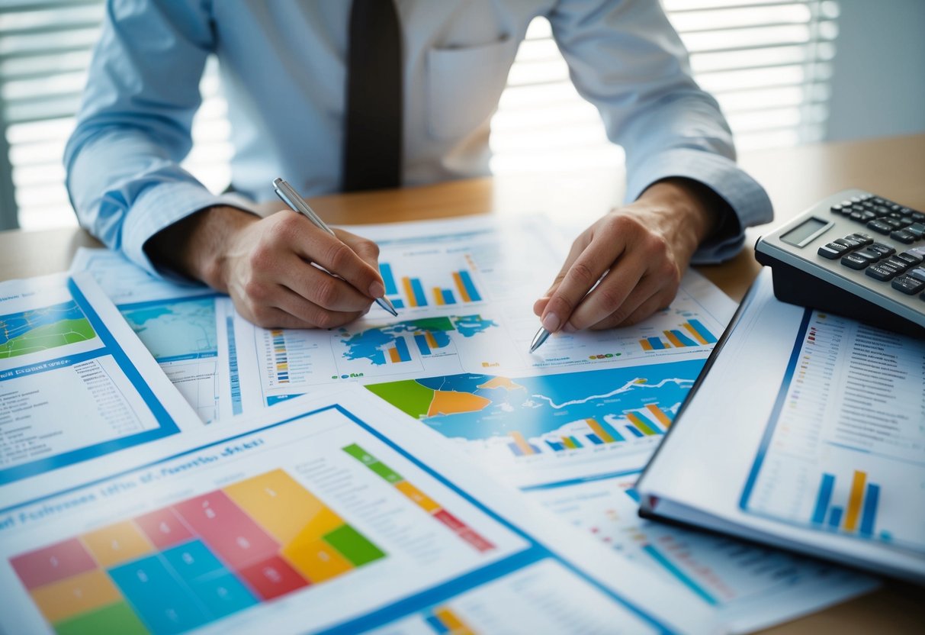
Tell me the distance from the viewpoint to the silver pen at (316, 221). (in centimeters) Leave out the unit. 74.7
